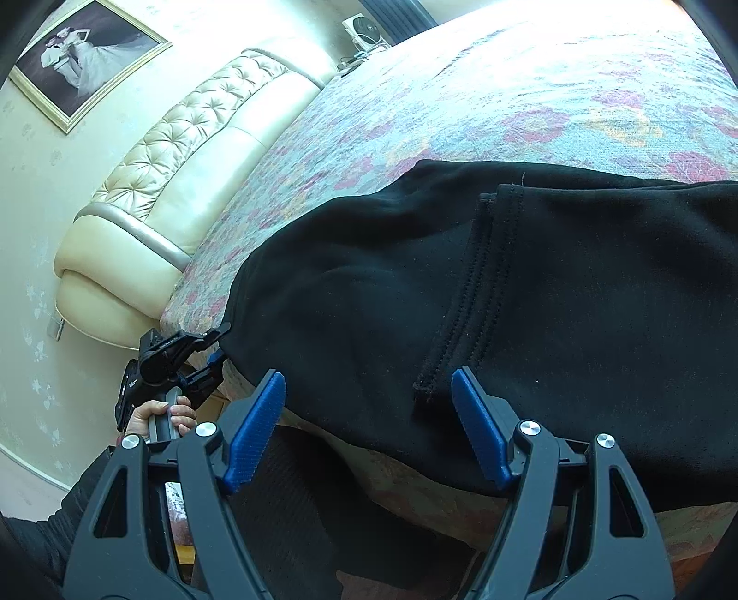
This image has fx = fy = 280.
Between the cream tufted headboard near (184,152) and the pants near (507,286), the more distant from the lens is the cream tufted headboard.
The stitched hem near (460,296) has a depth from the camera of 0.160 metres.
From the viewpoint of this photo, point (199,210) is 0.971 metres away.
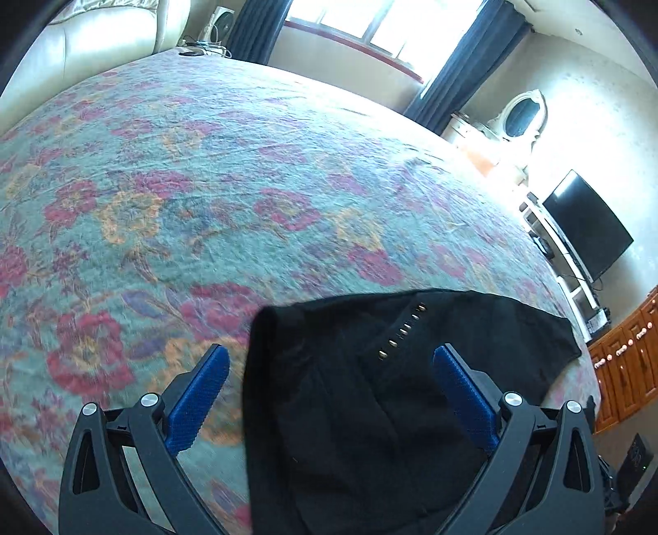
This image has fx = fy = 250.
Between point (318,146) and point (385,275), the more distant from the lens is point (318,146).
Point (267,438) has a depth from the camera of 0.125 metres.
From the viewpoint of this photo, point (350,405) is 0.157 metres away.
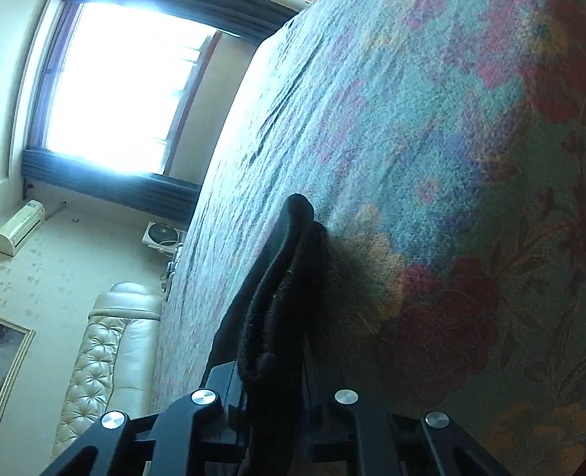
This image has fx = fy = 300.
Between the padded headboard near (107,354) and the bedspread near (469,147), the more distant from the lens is the padded headboard.
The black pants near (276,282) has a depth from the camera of 0.137 metres.
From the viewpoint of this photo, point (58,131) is 2.702 metres away.
